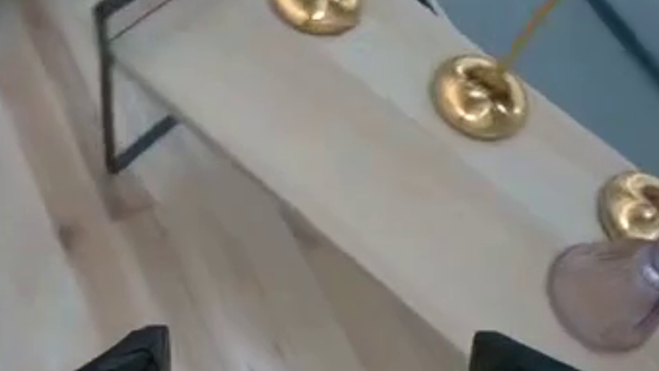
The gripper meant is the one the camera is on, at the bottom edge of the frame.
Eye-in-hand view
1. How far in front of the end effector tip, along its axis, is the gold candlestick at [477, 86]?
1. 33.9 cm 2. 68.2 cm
1
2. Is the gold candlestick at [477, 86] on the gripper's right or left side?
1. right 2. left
1
